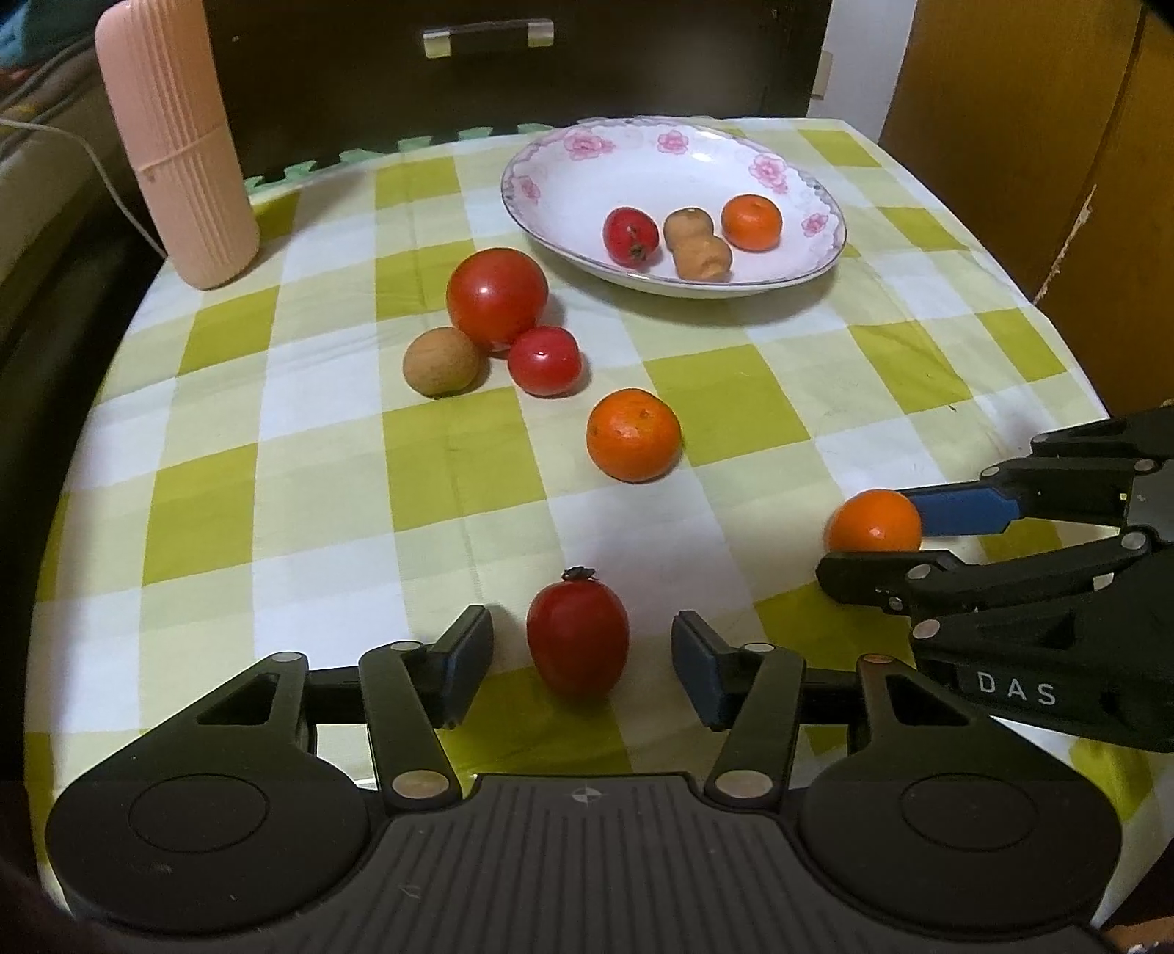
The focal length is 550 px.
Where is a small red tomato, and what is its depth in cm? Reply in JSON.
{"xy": [578, 639], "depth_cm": 14.0}
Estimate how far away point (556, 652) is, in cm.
14.1
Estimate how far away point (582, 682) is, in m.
0.142
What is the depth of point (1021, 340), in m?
0.257
